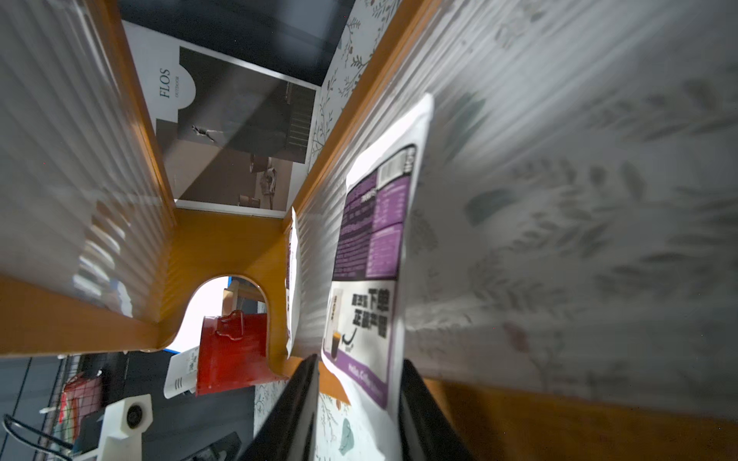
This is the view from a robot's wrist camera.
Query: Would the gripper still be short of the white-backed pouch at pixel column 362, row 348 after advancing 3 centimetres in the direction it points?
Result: no
